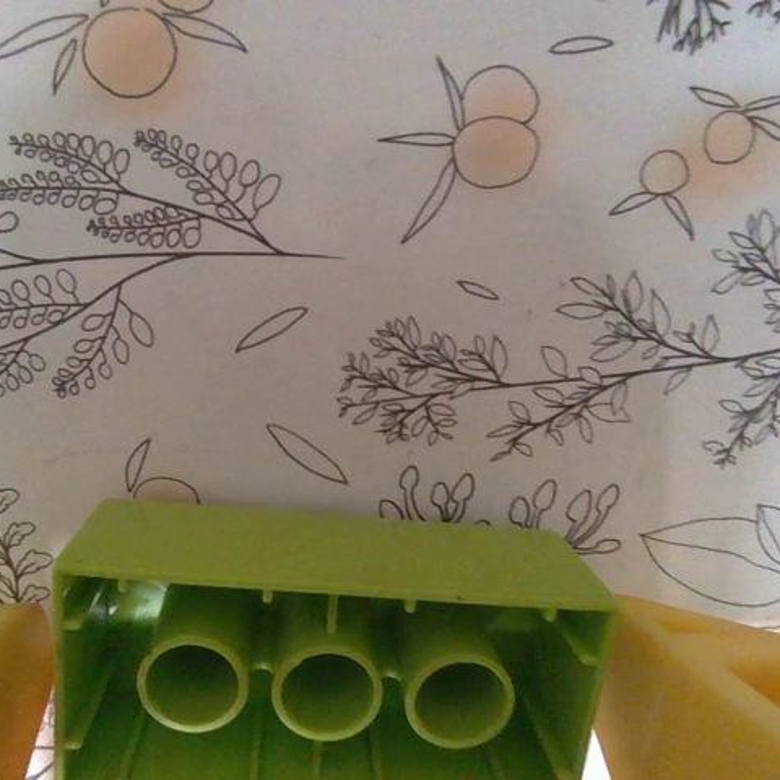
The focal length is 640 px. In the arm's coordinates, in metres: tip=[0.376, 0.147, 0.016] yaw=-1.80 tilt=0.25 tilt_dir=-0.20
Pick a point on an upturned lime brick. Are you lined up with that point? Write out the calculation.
Upturned lime brick: pixel (327, 650)
Going straight down, the gripper lands at: (315, 631)
Error right in the picture ~ 0.002 m
Error up in the picture ~ 0.010 m, ignoring height (the point only appears below the landing spot because of the viewpoint)
Picture right, in the arm's axes = (cos(yaw), sin(yaw)) = (cos(-1.80), sin(-1.80)) = (-0.227, -0.974)
Picture up, in the arm's axes = (-sin(yaw), cos(yaw)) = (0.974, -0.227)
Move = error right * picture right + error up * picture up = 0.002 * (-0.227, -0.974) + 0.010 * (0.974, -0.227) = (0.009, -0.004) m
Goal = tip + move = (0.376, 0.147) + (0.009, -0.004) = (0.385, 0.143) m
Distance to move = sqrt(0.009**2 + (-0.004)**2) = 0.010 m
Lined up (within 0.02 m)? 0.010 < 0.02, so yes
